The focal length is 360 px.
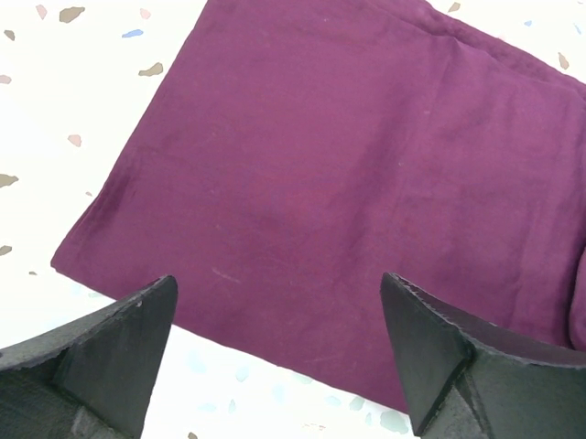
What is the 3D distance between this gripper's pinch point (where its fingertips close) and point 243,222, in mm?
109

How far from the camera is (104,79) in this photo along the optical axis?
0.845 feet

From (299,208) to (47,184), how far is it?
172mm

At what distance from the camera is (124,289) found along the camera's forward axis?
0.229 meters

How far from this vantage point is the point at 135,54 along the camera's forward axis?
265 millimetres

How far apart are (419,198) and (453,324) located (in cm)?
18.9

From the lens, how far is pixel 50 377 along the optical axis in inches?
2.77

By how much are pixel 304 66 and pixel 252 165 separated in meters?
0.095

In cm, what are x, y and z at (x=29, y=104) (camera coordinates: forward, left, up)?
(24.6, 18.8, 8.2)

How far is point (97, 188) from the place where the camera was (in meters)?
0.241

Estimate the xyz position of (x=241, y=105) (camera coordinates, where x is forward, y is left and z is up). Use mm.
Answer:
(268, 43, 88)

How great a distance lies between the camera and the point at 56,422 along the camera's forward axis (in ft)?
0.236

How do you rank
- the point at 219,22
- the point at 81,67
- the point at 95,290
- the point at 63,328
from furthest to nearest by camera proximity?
the point at 219,22
the point at 81,67
the point at 95,290
the point at 63,328

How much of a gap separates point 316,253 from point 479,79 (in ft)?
0.684

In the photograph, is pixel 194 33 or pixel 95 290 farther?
pixel 194 33

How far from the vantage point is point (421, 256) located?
0.857ft

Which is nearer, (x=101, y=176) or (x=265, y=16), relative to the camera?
(x=101, y=176)

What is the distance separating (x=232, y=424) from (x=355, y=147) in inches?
8.29

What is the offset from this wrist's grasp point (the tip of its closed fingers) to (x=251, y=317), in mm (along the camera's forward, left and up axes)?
(89, 24, -39)

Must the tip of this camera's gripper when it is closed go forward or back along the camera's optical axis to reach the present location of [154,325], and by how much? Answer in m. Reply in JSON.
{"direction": "back", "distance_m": 0.025}

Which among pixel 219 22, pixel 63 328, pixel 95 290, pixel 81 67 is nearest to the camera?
pixel 63 328

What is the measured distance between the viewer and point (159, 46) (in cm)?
26.9

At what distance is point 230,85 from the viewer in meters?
0.270

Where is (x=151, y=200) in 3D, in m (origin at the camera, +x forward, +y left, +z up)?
(0.244, 0.101, 0.015)

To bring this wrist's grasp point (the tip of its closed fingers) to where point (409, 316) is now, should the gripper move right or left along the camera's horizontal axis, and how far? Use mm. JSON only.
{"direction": "right", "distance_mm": 44}

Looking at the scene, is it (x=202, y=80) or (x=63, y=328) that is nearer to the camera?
(x=63, y=328)

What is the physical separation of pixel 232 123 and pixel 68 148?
11.4 cm
